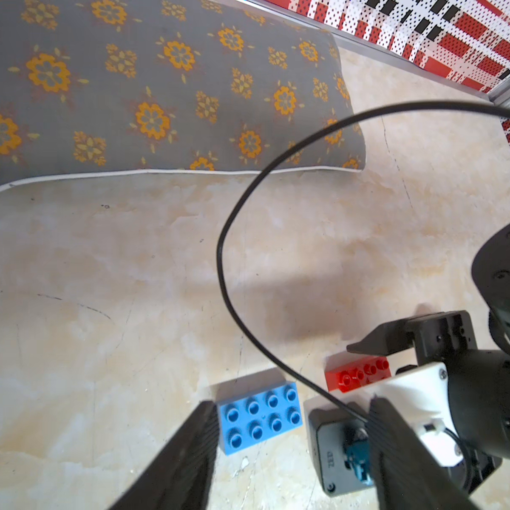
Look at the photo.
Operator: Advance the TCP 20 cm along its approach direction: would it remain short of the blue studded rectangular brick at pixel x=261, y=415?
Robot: No.
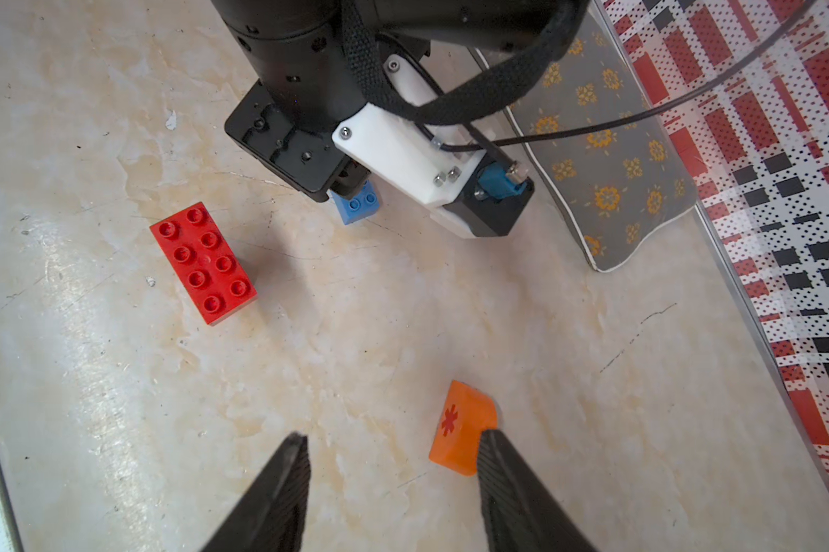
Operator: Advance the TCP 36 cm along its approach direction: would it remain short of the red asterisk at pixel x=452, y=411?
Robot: No.
